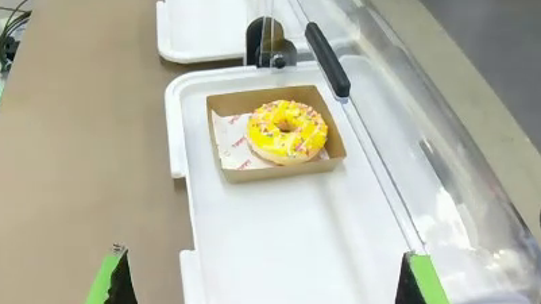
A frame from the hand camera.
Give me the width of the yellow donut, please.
Best guess: 9.1 centimeters.
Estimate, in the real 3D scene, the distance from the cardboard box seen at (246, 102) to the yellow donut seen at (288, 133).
Estimated: 7.8 centimeters.
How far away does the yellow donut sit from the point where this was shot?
Somewhere near 57.0 centimeters.
